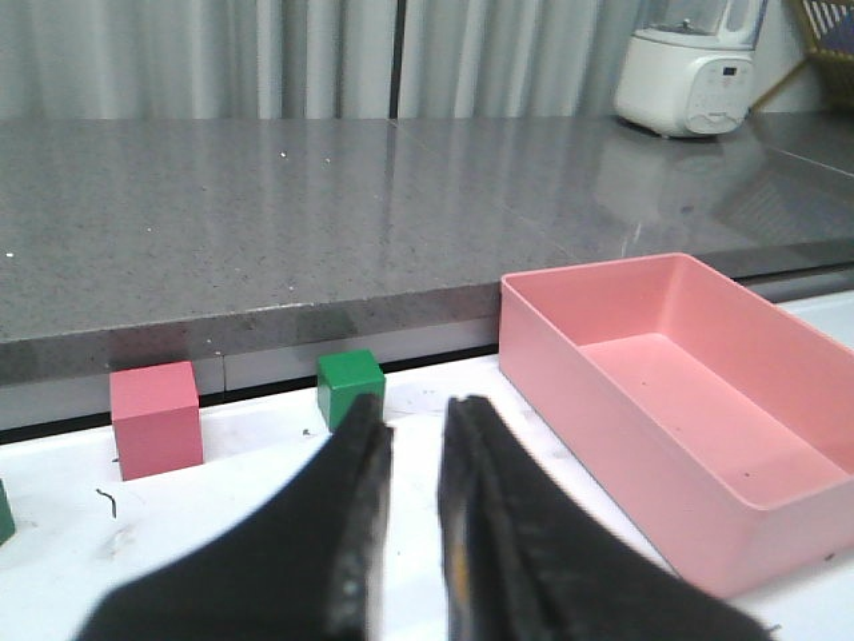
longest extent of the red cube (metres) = 0.08
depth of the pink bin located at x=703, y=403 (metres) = 0.64
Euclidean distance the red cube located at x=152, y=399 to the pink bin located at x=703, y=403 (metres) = 0.50
